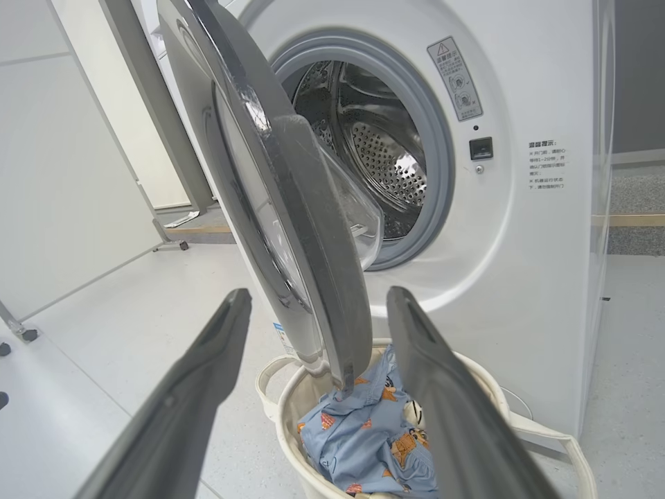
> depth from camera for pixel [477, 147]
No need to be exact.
around 14 inches
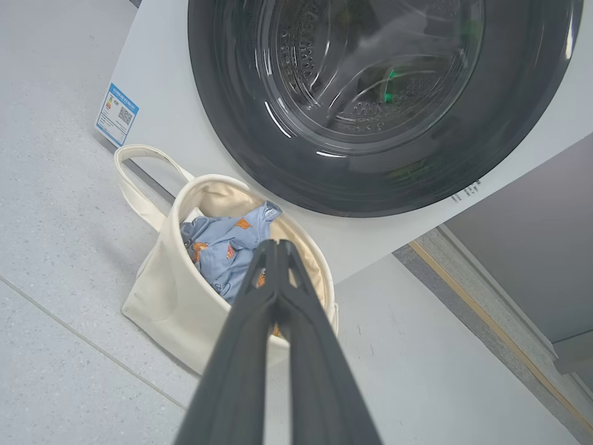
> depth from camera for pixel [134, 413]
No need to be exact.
around 16 inches
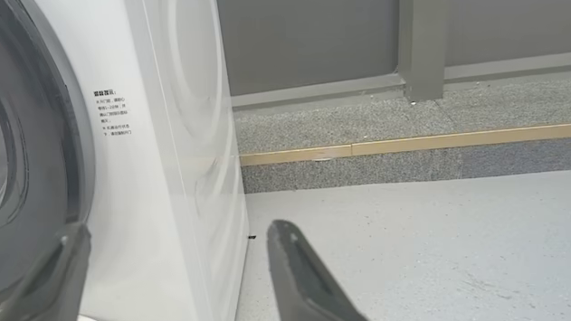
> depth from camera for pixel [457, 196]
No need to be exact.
around 44 inches
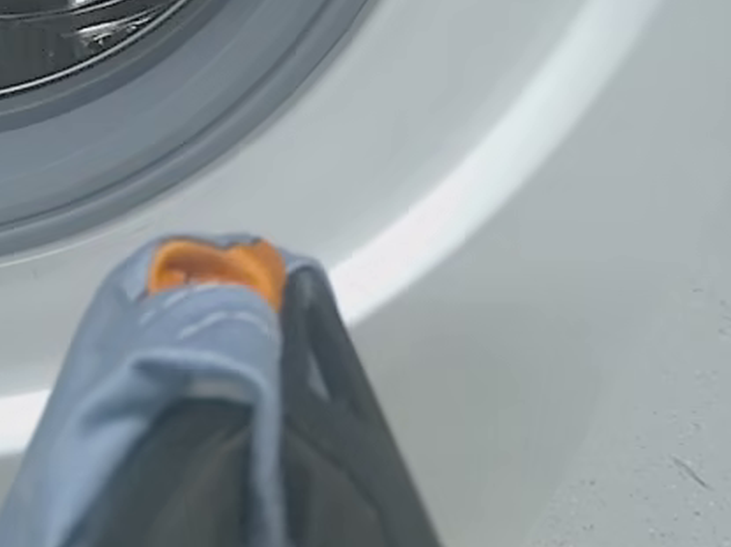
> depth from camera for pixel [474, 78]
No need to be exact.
around 11 inches
